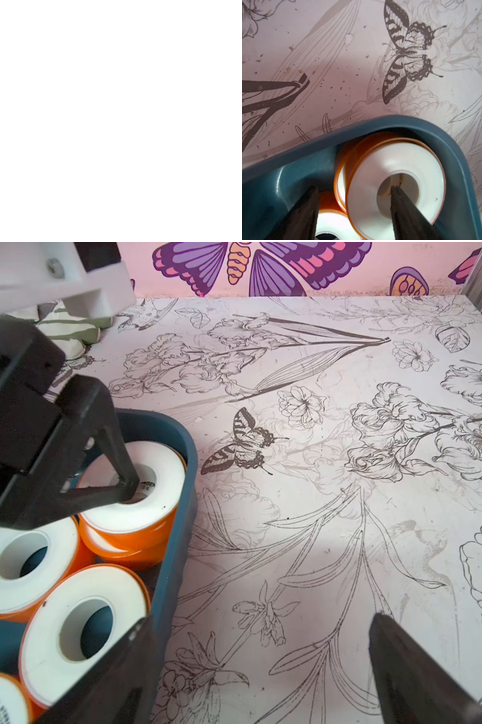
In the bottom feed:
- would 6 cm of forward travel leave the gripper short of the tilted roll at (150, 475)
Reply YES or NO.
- YES
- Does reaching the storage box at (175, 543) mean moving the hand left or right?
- Left, judging by the image.
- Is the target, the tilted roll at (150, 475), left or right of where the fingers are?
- Left, no doubt.
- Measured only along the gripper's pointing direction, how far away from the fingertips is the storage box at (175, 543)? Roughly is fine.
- That'd be 6 cm.
